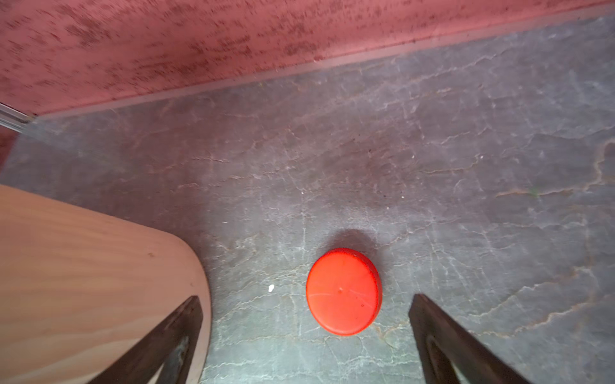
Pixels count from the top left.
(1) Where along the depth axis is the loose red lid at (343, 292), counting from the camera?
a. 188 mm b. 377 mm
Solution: a.
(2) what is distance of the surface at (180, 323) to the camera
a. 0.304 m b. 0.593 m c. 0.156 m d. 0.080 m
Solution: d.
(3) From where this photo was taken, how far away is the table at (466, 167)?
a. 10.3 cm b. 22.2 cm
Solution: b.
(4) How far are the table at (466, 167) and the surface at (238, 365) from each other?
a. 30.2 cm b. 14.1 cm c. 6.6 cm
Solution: a.
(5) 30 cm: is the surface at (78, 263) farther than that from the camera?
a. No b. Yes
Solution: a.
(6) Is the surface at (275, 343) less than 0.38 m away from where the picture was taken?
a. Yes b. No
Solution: a.
